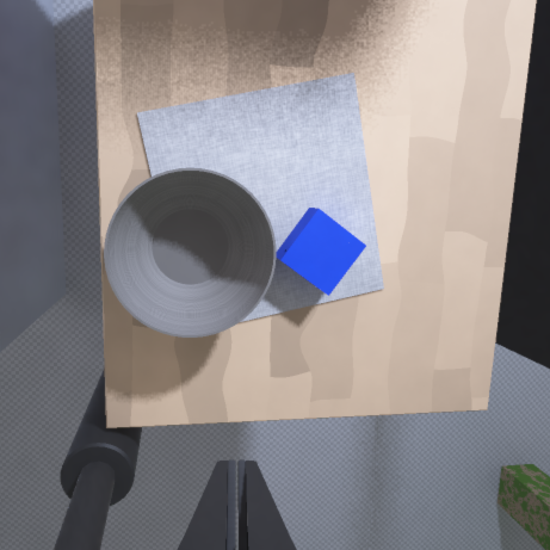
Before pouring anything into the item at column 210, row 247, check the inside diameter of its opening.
17 centimetres.
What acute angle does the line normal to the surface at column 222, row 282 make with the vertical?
48°.
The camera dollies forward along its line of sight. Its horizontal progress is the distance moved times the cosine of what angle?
73°.
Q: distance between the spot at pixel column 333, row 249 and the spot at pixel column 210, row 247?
15 centimetres.
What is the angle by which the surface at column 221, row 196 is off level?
55°.
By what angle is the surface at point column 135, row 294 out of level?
62°.
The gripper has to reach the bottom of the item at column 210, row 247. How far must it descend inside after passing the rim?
7 centimetres.
